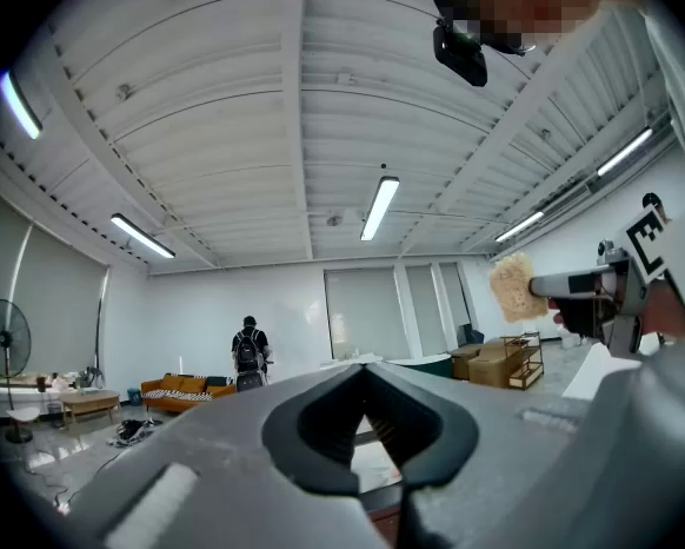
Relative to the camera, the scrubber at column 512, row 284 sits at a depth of 17 cm.
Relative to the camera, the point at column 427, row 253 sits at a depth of 340 cm.
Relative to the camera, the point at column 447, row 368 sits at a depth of 239 cm.
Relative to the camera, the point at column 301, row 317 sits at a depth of 301 cm.
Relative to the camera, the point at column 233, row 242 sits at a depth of 259 cm.
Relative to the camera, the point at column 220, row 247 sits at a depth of 269 cm.
